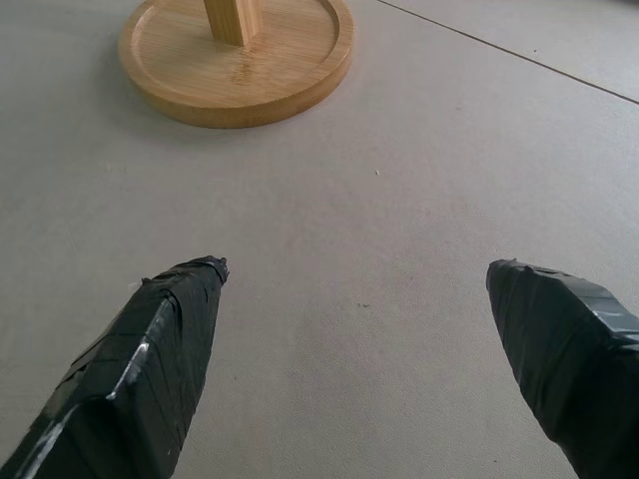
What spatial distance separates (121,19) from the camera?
0.794 feet

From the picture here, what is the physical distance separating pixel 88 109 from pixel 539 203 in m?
0.23

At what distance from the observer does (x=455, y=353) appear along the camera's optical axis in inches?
5.50

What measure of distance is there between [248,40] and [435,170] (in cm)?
12.3

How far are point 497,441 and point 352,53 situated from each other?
0.661 feet

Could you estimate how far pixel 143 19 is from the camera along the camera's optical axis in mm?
219

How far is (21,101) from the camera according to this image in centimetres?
20.5

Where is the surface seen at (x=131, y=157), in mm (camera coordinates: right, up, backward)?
(-87, 39, -186)

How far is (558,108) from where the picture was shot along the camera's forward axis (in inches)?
8.03

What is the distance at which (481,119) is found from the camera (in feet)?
0.66

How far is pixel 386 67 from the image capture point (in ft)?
0.72

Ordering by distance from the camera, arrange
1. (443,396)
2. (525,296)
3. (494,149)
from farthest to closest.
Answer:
(494,149) → (443,396) → (525,296)

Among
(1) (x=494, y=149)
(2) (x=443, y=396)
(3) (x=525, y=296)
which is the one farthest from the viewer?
(1) (x=494, y=149)

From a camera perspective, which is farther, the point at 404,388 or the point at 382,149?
the point at 382,149

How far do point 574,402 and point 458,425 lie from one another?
69 mm

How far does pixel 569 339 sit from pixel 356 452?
81 millimetres

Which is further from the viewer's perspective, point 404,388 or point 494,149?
point 494,149

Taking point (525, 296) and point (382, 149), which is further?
point (382, 149)

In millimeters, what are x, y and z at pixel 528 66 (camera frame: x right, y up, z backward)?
(121, 98, -220)

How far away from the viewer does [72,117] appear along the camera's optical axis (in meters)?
0.20

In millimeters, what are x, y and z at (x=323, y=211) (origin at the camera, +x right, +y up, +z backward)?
(4, 12, -172)

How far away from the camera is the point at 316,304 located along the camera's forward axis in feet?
0.49

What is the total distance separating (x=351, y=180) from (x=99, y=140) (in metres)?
0.12
